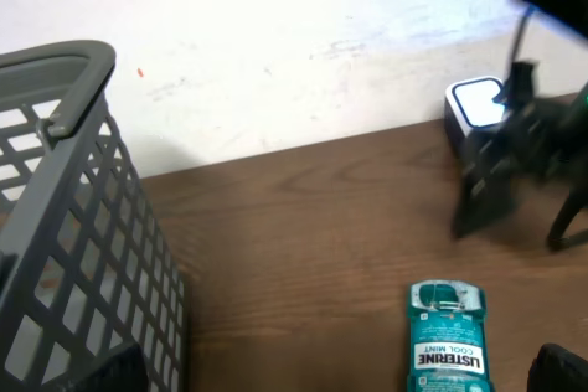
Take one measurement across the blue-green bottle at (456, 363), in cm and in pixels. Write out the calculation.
True span ≈ 6.4 cm
Edge pixels: (411, 363), (486, 363)
Apparent span = 486 - 411 = 75 px
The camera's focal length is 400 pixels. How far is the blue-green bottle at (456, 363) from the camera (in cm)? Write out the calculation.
Depth = focal length · true span / apparent span = 400 · 6.4 / 75 = 34.1 cm
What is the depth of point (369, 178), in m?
0.590
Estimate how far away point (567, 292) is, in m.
0.413
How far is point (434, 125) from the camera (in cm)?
66.5
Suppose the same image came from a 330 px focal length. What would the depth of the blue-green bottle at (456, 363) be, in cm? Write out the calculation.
Depth = focal length · true span / apparent span = 330 · 6.4 / 75 = 28.2 cm
